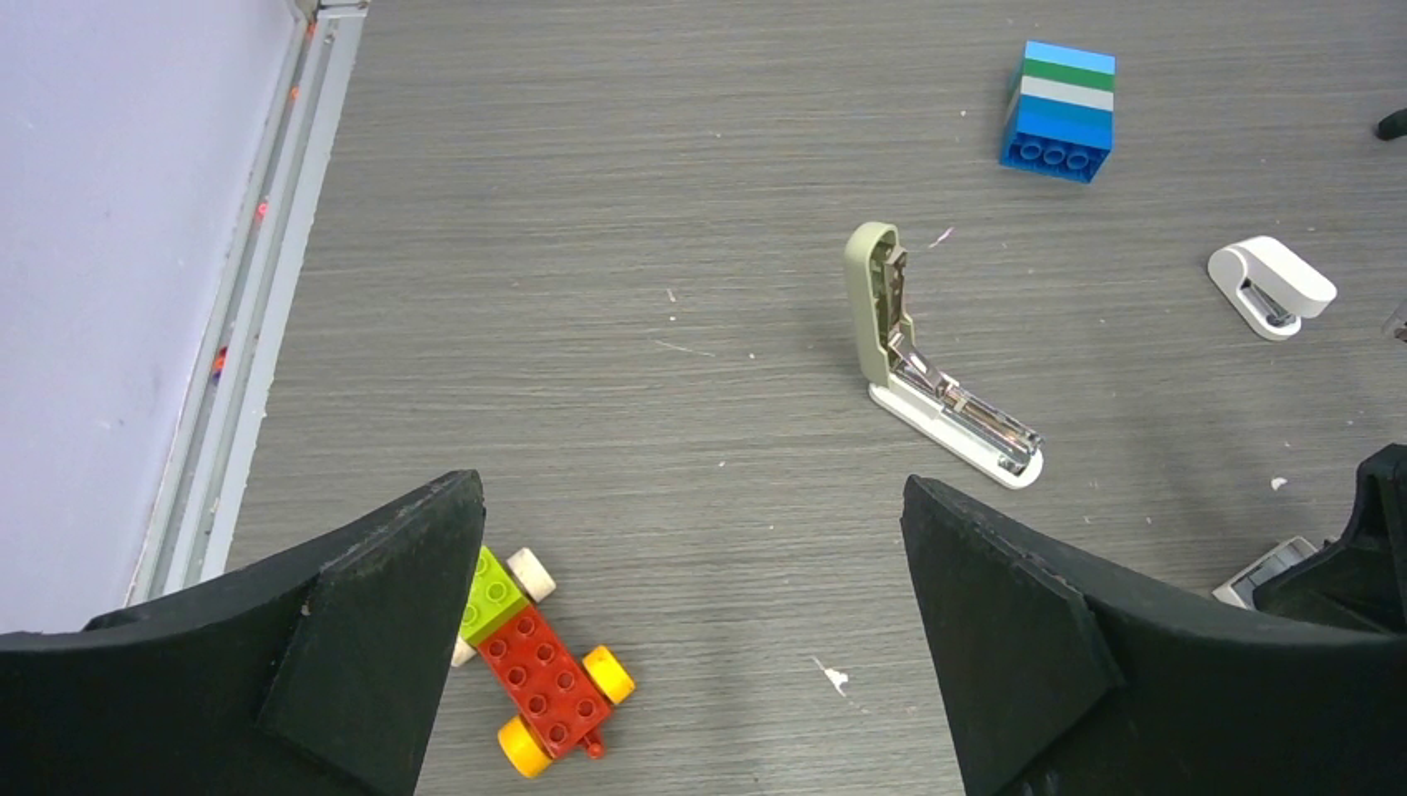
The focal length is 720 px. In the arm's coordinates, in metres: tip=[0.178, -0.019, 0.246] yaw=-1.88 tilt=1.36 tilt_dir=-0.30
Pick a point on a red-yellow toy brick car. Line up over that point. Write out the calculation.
Red-yellow toy brick car: at (540, 664)
Going straight down, the gripper lands at: (694, 657)
Error right in the image ≈ -0.071 m
Error up in the image ≈ -0.008 m
Image right, in the arm's axes = (cos(yaw), sin(yaw)) = (cos(-1.88), sin(-1.88)) = (-0.304, -0.953)
Image up, in the arm's axes = (-sin(yaw), cos(yaw)) = (0.953, -0.304)
Move = error right × image right + error up × image up = -0.071 × (-0.304, -0.953) + (-0.008) × (0.953, -0.304) = (0.014, 0.070) m
Target = tip + move = (0.178, -0.019) + (0.014, 0.070) = (0.192, 0.051) m
Distance to move = √(0.014² + 0.070²) = 0.071 m
Lined up before moving (within 0.02 m)? 0.071 ≥ 0.02, so no
